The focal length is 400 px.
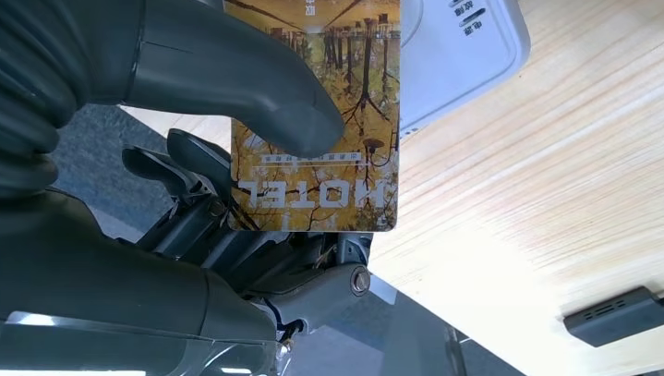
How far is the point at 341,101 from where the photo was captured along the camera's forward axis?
0.12m

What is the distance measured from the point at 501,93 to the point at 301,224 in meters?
0.13

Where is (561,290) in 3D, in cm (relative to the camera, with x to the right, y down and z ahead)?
(18.1, 8.1, 31.2)

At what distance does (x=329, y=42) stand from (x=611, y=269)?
285 millimetres

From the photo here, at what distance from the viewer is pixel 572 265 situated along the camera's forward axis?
0.946ft

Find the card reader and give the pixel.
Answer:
[459, 40]

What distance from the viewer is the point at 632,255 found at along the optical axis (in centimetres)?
27.6

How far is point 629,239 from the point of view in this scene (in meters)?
0.27

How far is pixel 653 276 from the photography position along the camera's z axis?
29.2 centimetres

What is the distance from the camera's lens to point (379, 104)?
0.12 metres

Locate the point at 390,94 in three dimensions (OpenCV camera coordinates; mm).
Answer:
(18, -29, 124)

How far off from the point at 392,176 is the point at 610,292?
283 millimetres

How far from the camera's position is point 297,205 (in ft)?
0.43

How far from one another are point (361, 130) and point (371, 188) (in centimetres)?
1.9

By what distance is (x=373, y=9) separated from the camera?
0.12m
